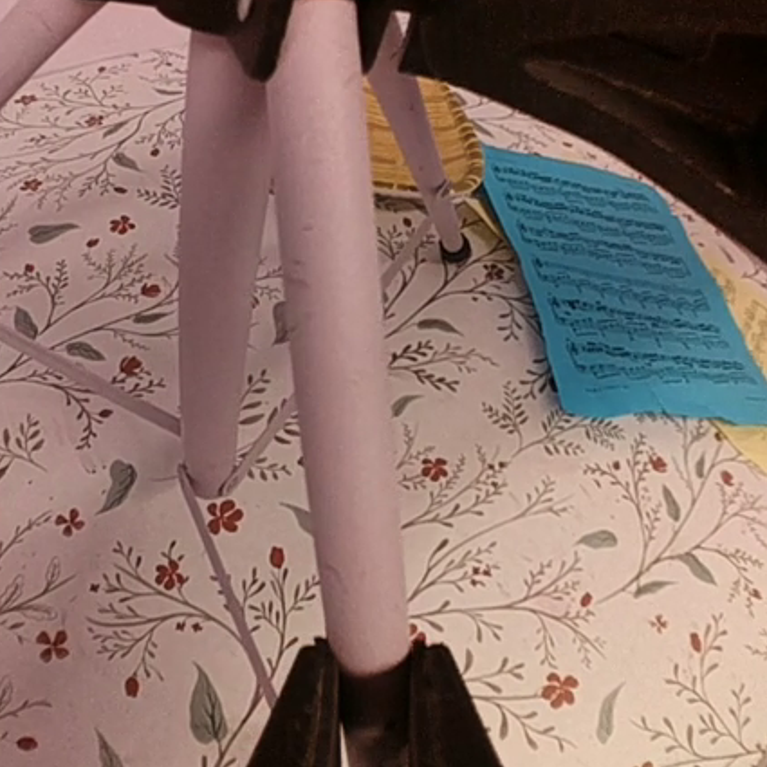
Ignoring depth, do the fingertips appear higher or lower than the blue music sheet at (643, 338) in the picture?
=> lower
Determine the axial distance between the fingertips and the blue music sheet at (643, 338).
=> ~0.300 meters
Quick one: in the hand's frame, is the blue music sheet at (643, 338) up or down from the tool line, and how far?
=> 0.069 meters down
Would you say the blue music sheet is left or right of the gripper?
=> right
